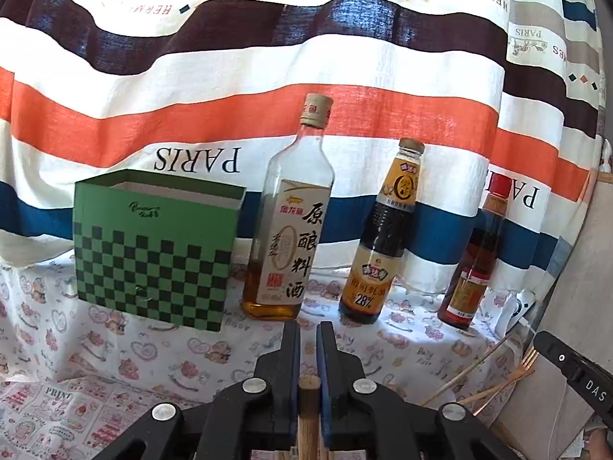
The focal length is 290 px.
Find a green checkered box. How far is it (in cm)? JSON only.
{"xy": [154, 239], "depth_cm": 24.1}
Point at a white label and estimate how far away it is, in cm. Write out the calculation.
Location: (299, 209)
Edges: (275, 304), (306, 183)
Size in the image = sqrt((306 - 275)^2 + (304 - 183)^2) = 125 px
Real size ≈ 13.6 cm
Depth = focal length * real size / size in the image = 290 * 13.6 / 125 = 31.6 cm
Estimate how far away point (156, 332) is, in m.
0.298
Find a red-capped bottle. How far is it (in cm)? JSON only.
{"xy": [472, 273], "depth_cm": 39.3}
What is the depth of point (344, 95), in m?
0.300
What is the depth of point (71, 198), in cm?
27.6
